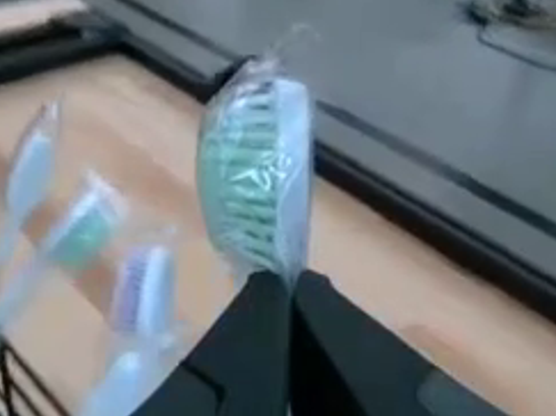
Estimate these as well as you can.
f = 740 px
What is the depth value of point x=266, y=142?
10.2 cm
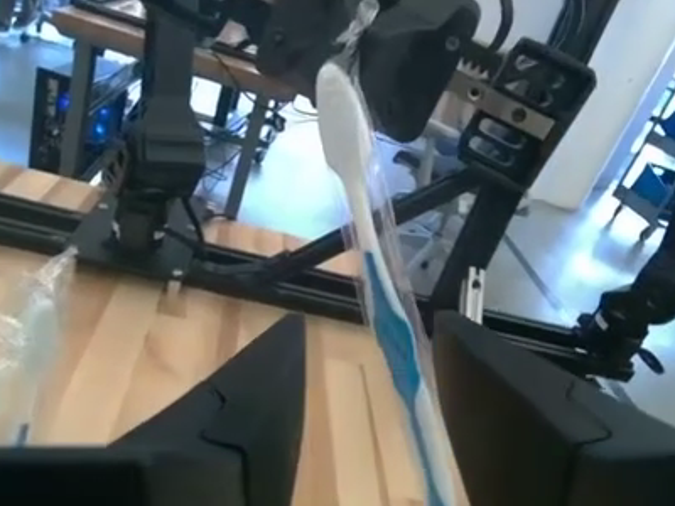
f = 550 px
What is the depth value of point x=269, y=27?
20.4 cm
